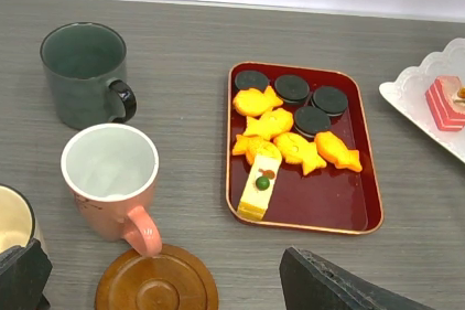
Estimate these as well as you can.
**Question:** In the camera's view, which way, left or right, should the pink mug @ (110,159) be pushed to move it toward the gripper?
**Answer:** Right.

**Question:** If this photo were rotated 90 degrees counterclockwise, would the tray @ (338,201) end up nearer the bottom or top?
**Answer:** Top.

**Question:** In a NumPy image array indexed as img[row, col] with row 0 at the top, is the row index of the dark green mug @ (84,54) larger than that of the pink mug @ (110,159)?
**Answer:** No.

